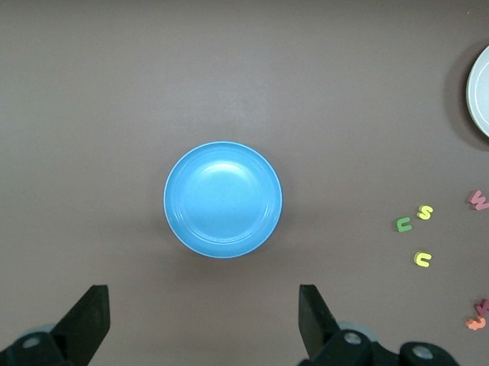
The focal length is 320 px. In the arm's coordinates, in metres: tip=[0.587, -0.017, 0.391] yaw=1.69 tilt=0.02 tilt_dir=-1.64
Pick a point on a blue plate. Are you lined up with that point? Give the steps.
Blue plate: at (221, 192)
Going straight down, the gripper lands at: (223, 187)
Offset right in the image ≈ -0.004 m
Offset up in the image ≈ -0.008 m
Image right, in the arm's axes = (cos(yaw), sin(yaw)) = (cos(1.69), sin(1.69)) = (-0.119, 0.993)
Image up, in the arm's axes = (-sin(yaw), cos(yaw)) = (-0.993, -0.119)
Move = offset right × image right + offset up × image up = -0.004 × (-0.119, 0.993) + (-0.008) × (-0.993, -0.119) = (0.008, -0.003) m
New position = tip + move = (0.587, -0.017) + (0.008, -0.003) = (0.595, -0.020) m
Distance to move = √(0.008² + (-0.003)²) = 0.009 m
Lined up (within 0.02 m)? 0.009 < 0.02, so yes
